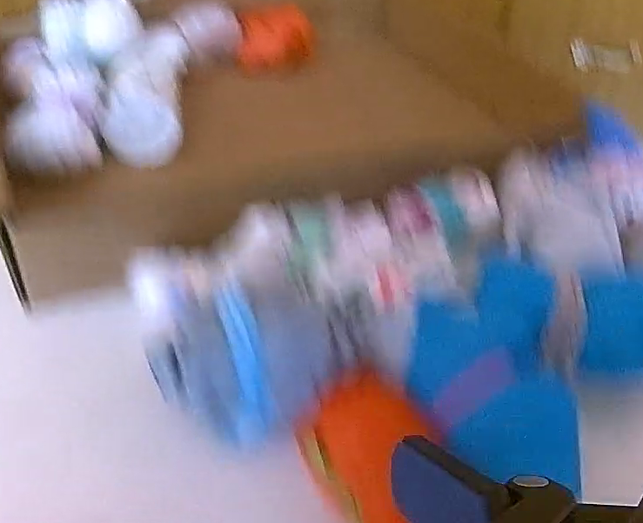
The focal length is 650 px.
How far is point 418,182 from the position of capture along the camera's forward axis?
30.1 centimetres

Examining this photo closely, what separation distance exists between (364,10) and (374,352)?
1.129 ft

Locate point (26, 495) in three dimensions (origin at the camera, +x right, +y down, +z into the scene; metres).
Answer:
(-0.103, 0.084, 0.202)

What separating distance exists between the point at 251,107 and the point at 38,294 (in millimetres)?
205

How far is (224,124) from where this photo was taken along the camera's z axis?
0.393m

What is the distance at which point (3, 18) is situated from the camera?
393mm

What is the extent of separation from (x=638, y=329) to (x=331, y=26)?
35.1 centimetres

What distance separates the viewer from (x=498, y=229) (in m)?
0.285

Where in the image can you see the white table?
(41,487)

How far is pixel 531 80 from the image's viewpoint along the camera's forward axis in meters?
0.368

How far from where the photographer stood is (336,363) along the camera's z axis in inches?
9.21

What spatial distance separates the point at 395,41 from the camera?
0.491 m

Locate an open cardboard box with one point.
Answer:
[284, 157]

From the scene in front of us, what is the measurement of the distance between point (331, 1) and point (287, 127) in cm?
14.6

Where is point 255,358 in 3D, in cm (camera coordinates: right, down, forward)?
(-2.2, 3.3, 22.0)

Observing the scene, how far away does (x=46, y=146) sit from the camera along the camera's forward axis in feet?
1.026
